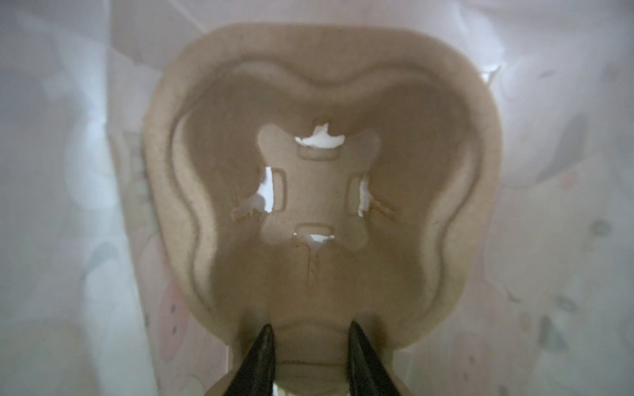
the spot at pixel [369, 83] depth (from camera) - 74 mm.
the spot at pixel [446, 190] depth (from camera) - 73 mm.
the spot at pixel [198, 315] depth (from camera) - 82 mm.
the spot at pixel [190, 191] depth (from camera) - 74 mm.
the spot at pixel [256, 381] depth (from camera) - 65 mm.
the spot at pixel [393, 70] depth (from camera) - 70 mm.
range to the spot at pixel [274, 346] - 87 mm.
